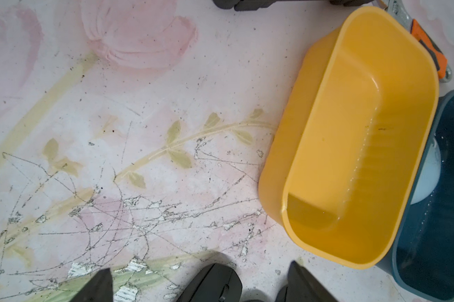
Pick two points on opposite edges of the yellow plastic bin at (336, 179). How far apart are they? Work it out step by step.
Actual span ≈ 16.6 cm
Edges: (285, 109), (420, 158)
Span in the image = sqrt((420 - 285)^2 + (158 - 109)^2) = 144 px
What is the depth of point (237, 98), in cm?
26.7
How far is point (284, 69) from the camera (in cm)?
28.5
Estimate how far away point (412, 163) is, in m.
0.269
